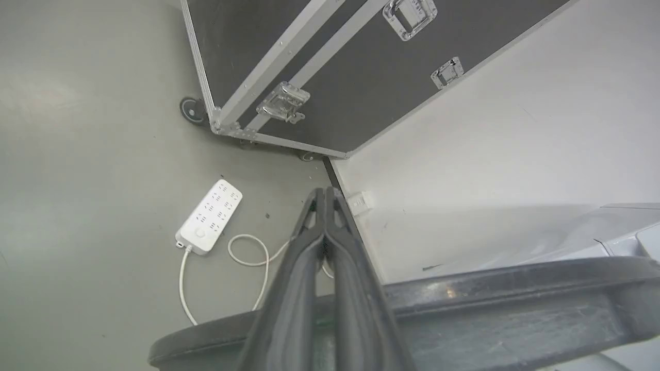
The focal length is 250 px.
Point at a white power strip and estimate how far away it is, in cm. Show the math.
Pixel: (198, 235)
Edge pixels: (195, 208), (222, 229)
Size in the image = sqrt((222 - 195)**2 + (229 - 208)**2) = 34 px
Actual size ~ 9.9 cm
Depth = focal length * actual size / size in the image = 250 * 9.9 / 34 = 72.8 cm
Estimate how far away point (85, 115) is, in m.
0.67
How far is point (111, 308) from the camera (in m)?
0.50
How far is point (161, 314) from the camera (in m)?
0.55
